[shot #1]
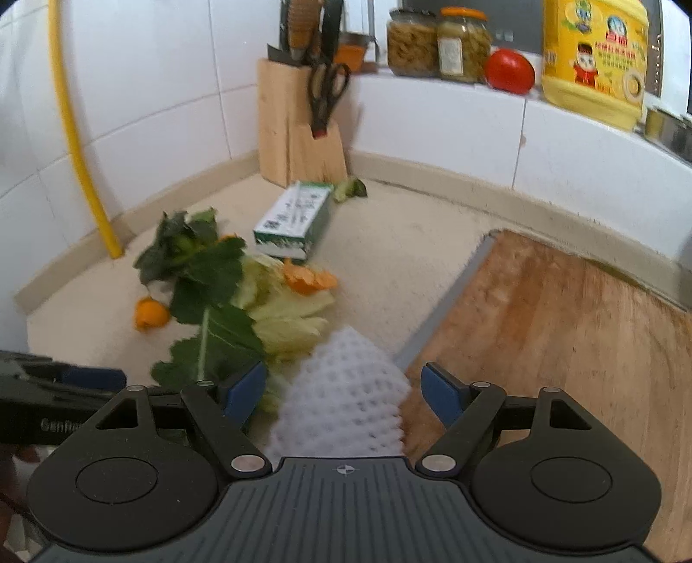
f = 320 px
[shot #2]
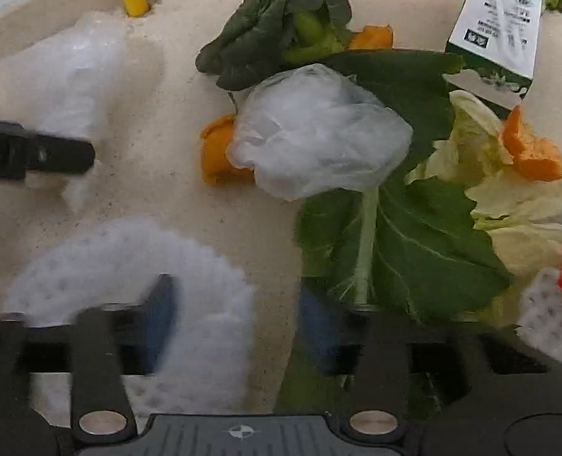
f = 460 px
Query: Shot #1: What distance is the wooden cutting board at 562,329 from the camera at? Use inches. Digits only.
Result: 8.7
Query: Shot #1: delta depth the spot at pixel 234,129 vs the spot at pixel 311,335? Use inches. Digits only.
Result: 10.5
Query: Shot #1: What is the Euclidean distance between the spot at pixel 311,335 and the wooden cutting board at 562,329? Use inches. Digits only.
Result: 8.1
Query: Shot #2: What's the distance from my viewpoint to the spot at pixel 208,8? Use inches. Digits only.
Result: 13.3
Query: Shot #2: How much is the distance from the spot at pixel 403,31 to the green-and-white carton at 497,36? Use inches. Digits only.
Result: 3.4
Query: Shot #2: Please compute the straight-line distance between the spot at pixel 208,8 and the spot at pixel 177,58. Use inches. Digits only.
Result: 2.7
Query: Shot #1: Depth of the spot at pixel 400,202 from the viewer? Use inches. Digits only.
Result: 17.3
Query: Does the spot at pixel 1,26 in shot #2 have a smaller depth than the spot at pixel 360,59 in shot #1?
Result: yes
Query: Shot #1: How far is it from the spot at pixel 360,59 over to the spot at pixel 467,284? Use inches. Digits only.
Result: 18.3
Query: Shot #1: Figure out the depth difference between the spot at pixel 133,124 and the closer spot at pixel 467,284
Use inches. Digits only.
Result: 3.6
